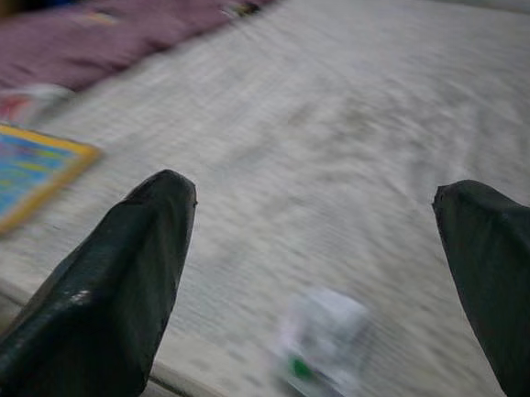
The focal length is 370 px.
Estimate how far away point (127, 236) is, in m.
0.064
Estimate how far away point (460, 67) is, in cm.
77.6
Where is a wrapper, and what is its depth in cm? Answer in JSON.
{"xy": [323, 342], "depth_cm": 29.0}
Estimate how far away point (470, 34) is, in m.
0.924
